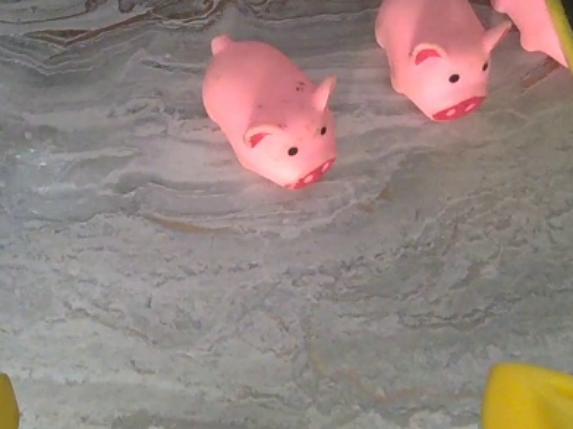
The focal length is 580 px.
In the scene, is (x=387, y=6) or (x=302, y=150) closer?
(x=302, y=150)

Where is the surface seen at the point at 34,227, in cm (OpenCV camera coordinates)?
(-7.7, 0.4, 17.0)

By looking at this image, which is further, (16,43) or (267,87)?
(16,43)

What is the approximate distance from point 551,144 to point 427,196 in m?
0.048

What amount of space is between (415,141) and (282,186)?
0.155 feet

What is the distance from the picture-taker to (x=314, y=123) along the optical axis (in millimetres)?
163

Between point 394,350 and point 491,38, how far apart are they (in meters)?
0.097

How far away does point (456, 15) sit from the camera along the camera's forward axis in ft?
0.585

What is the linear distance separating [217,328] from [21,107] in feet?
0.318

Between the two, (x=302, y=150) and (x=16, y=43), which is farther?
(x=16, y=43)

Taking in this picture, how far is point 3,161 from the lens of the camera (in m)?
0.175

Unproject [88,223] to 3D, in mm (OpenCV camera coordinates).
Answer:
(-61, 3, 172)

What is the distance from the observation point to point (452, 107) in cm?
18.3

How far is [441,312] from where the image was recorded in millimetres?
175

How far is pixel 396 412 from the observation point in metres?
0.165

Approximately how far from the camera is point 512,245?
0.184m

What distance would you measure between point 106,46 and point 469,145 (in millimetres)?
127

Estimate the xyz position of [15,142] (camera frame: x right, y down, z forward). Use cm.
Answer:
(-8.7, -2.3, 17.7)

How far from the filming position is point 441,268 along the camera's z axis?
0.588 feet

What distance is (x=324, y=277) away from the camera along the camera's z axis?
0.175 m

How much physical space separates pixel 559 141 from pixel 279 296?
0.108 meters
